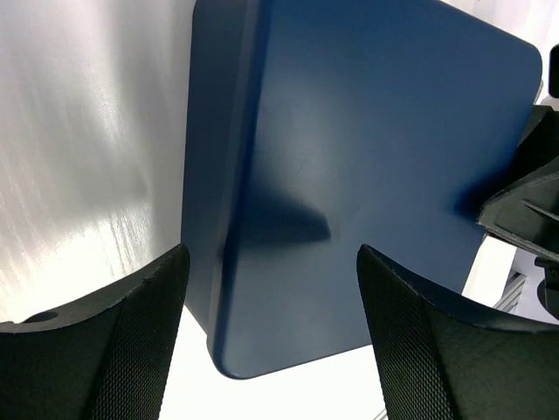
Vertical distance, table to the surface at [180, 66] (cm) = 0
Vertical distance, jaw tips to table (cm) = 6
